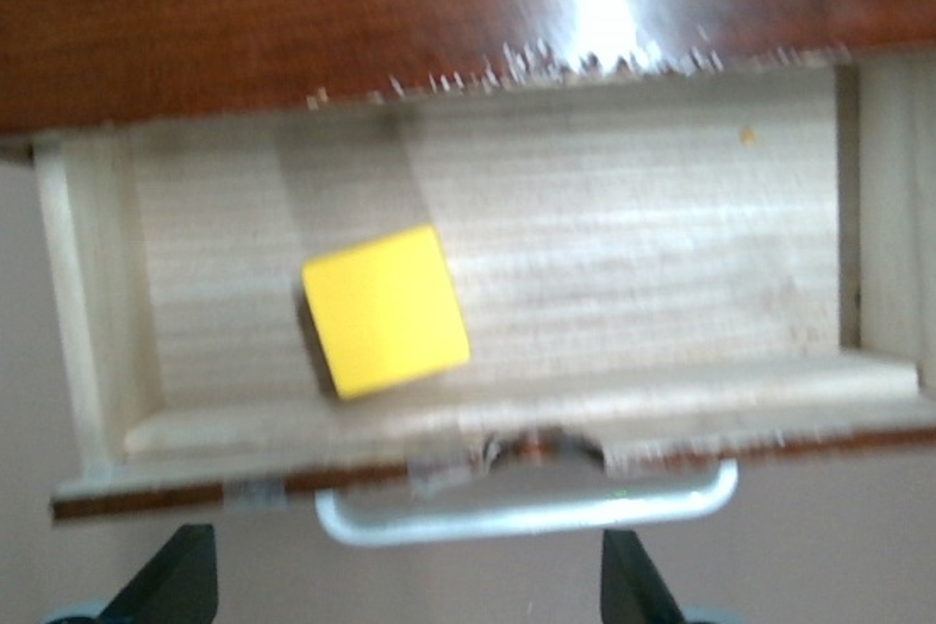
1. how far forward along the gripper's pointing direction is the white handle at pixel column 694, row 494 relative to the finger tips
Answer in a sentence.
For the fingertips to be even with the white handle, the arm must advance 9.4 cm.
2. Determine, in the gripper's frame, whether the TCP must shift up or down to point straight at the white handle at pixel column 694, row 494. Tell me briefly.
Move the gripper down.
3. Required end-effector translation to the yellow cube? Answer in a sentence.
The arm brings its fingertips to the yellow cube by translating the gripper 1.6 cm to the left, 5.5 cm up and 7.2 cm forward.
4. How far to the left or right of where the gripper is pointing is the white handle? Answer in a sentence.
For the fingers to line up with the white handle, the hand should shift 10.6 cm to the right.
